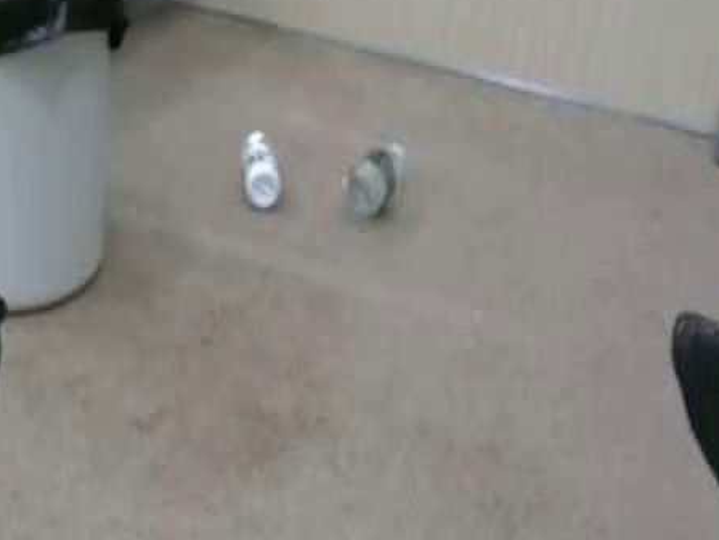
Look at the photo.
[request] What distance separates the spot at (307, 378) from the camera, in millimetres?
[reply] 801 millimetres
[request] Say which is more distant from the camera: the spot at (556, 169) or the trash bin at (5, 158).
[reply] the spot at (556, 169)
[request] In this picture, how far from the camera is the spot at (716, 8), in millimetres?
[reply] 1555 millimetres
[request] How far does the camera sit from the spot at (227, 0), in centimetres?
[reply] 186.6 centimetres
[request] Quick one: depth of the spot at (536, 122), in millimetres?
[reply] 1542 millimetres
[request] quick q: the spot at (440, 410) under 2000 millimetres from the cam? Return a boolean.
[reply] true
